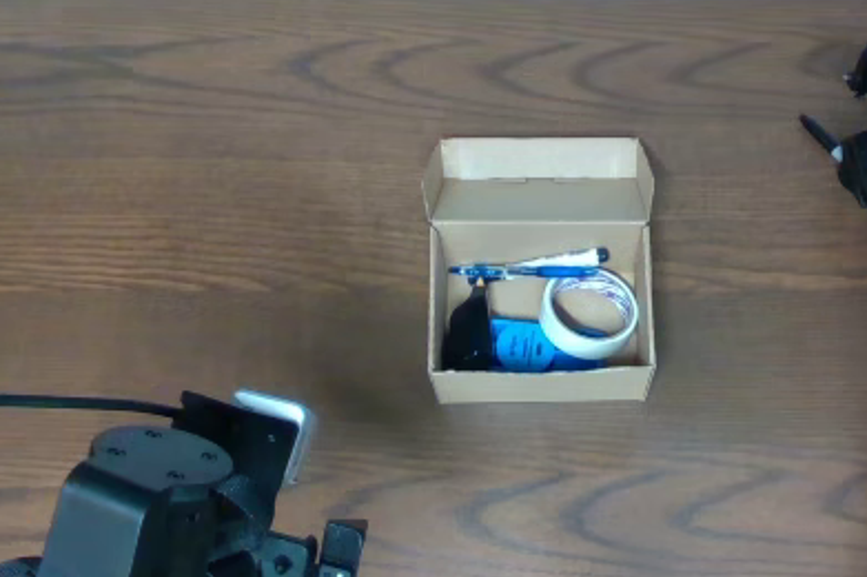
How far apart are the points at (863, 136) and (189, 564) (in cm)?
70.5
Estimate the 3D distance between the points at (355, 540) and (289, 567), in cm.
3.8
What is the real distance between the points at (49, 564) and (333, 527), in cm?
16.6
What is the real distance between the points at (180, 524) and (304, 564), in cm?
11.4
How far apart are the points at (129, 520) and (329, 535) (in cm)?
16.4
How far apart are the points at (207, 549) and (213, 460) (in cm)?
3.8
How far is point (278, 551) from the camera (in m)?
0.52
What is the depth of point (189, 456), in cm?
43.7
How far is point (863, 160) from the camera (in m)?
0.91
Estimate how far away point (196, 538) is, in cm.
42.6
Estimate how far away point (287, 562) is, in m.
0.52
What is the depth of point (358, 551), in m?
0.55
